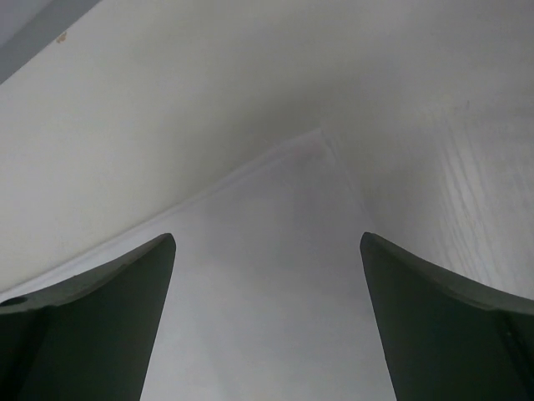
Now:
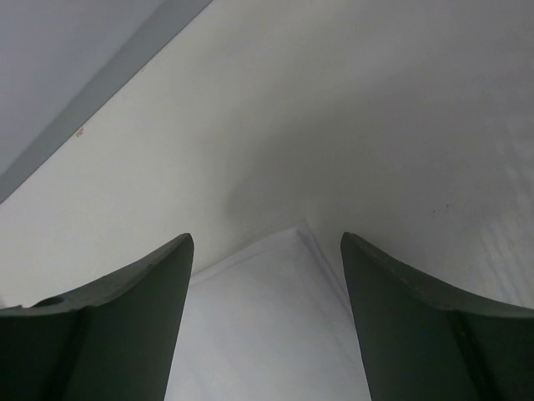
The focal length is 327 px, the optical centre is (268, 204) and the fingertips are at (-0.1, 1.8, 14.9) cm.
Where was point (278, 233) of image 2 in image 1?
[296, 138]
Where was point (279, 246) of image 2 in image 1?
[295, 153]
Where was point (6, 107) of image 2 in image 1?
out of view
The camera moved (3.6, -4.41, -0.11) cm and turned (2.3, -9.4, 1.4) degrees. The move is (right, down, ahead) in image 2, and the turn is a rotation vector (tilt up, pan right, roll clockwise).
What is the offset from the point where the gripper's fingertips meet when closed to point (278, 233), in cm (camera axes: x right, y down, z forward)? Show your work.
Match in image 1: (296, 138)
Lens distortion: small
Without the rotation = (296, 138) rotated by (-2.3, 9.4, -1.4) degrees = (349, 149)
Shift in y = 149 - 233 = -84 px
Pixels from centre = 149 - 204 = -55 px
Depth = (focal length * move down - pixels from centre * move ahead) / shift = (327 * (-4.41) - (-55) * (-0.11)) / (-84) = (-1442.07 - 6.05) / (-84) = -1448.12 / (-84) = 17.2 cm
Right of the camera = (x - centre x) * depth / focal length = (278 - 268) * 17.2 / 327 = 0.5 cm
Down from the camera = (y - centre y) * depth / focal length = (233 - 204) * 17.2 / 327 = 1.5 cm
From the fingertips = (right, down, depth) - fingertips = (0.5, 1.5, 17.2) - (-0.1, 1.8, 14.9) = (0.6, -0.3, 2.3) cm
Would the fingertips close on that exact spot? no
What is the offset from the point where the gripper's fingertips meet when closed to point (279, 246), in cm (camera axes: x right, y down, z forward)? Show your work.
Match in image 1: (295, 153)
Lens distortion: small
Without the rotation = (295, 153) rotated by (-2.3, 9.4, -1.4) degrees = (349, 164)
Shift in y = 164 - 246 = -82 px
Pixels from centre = 164 - 204 = -40 px
Depth = (focal length * move down - pixels from centre * move ahead) / shift = (327 * (-4.41) - (-40) * (-0.11)) / (-82) = (-1442.07 - 4.4) / (-82) = -1446.47 / (-82) = 17.6 cm
Right of the camera = (x - centre x) * depth / focal length = (279 - 268) * 17.6 / 327 = 0.6 cm
Down from the camera = (y - centre y) * depth / focal length = (246 - 204) * 17.6 / 327 = 2.3 cm
From the fingertips = (right, down, depth) - fingertips = (0.6, 2.3, 17.6) - (-0.1, 1.8, 14.9) = (0.7, 0.5, 2.7) cm
Would the fingertips close on that exact spot? no
